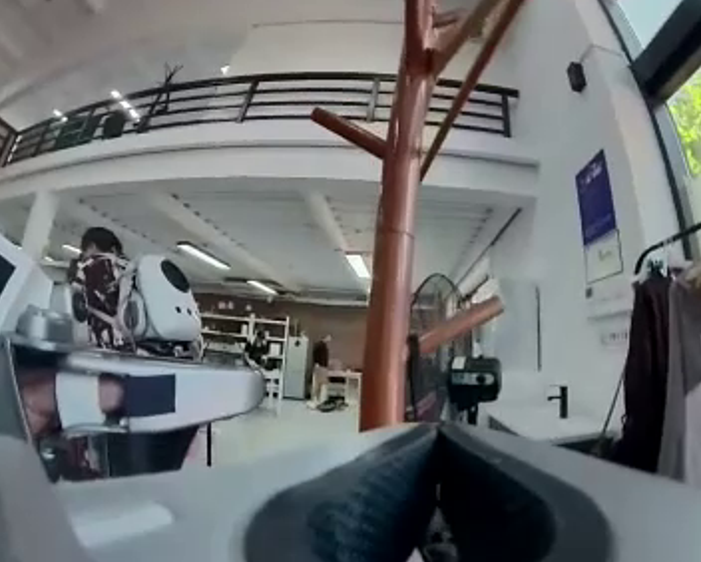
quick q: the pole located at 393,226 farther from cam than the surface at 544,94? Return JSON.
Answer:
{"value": false}
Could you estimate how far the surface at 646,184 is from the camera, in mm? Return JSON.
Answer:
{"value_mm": 821}
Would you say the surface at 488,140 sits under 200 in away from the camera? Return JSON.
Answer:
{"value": true}
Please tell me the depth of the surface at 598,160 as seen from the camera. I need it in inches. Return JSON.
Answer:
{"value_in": 42.4}
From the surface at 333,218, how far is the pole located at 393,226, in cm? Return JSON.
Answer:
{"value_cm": 302.5}
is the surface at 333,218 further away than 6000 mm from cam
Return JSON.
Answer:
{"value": false}
